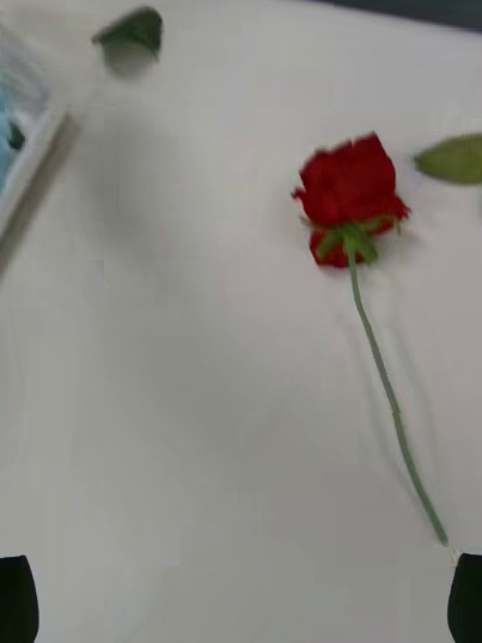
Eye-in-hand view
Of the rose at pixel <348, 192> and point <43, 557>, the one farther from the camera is point <43, 557>.
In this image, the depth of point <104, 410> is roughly 0.488 metres.
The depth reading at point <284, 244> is 0.434 metres.
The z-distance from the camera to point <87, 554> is 0.462 metres.
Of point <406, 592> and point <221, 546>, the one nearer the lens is point <406, 592>.
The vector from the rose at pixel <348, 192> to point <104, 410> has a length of 0.322 metres.
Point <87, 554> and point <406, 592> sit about 0.306 metres from each other.
